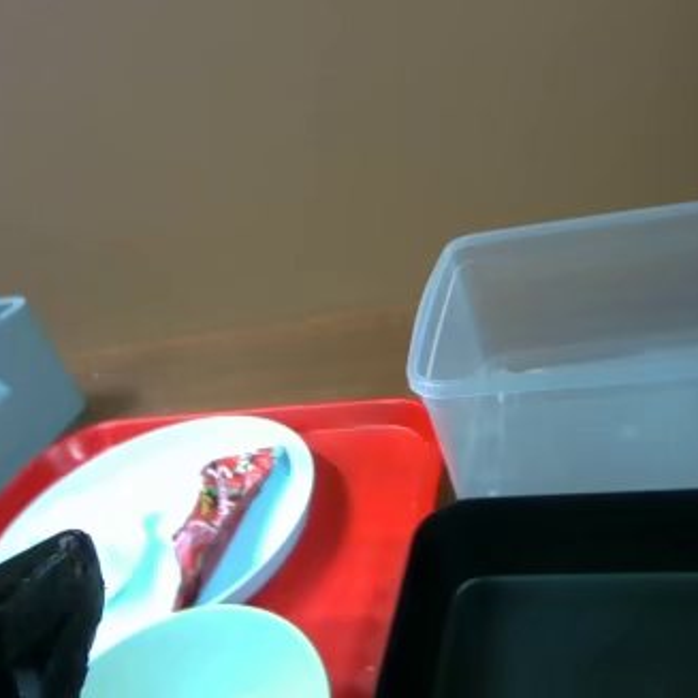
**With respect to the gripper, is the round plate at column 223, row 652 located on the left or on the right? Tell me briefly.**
The answer is left.

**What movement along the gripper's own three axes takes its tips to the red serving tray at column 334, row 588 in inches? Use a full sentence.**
The move is 2.0 inches to the left, 7.7 inches down and 7.2 inches forward.

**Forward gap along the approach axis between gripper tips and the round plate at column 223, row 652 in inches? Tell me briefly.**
Close to 4.9 inches.

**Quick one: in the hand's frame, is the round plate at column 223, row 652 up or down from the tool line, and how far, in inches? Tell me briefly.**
Move the gripper 6.7 inches down.

